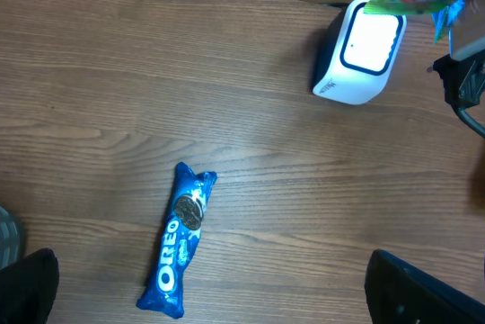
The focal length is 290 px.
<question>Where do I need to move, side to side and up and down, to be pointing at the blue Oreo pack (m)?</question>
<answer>0.056 m left, 0.235 m down</answer>
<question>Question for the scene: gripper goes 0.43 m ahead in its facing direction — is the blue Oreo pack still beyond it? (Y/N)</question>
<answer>N</answer>
